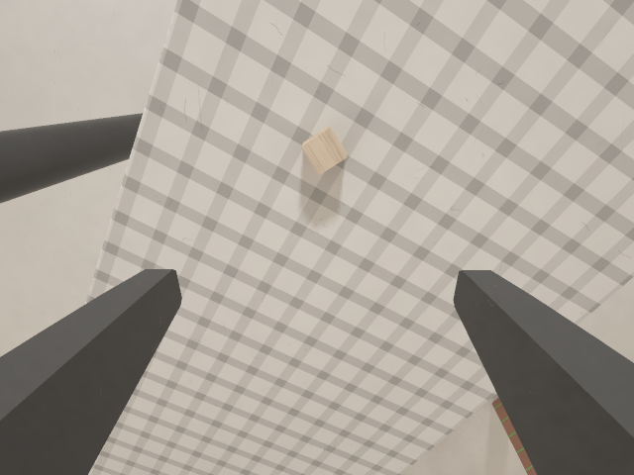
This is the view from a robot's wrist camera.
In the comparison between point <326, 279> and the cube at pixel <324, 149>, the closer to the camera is the cube at pixel <324, 149>.
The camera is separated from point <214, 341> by 0.41m.
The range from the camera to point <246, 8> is 0.26m.
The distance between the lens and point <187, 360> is 0.43m.
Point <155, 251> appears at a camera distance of 0.36m.
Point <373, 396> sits 0.44m from the camera.
